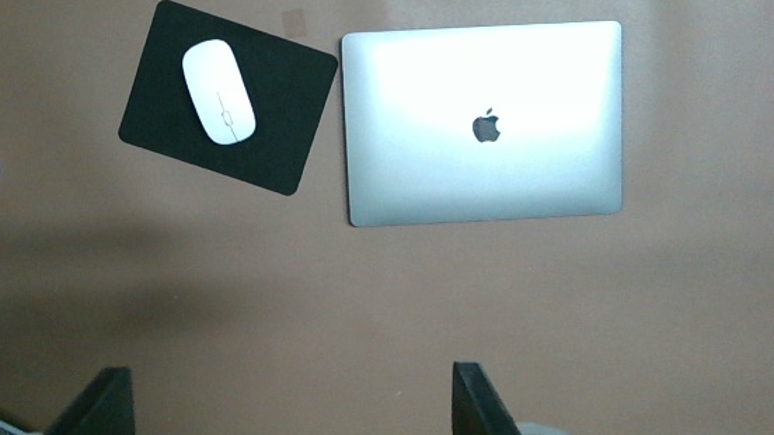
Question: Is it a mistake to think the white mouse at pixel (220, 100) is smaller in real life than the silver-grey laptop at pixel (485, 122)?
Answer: no

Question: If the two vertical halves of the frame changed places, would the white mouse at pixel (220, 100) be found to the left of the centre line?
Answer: no

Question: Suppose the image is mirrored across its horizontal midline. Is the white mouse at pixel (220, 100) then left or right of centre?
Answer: left

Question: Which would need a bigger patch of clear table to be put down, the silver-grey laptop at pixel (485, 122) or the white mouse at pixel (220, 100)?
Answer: the silver-grey laptop

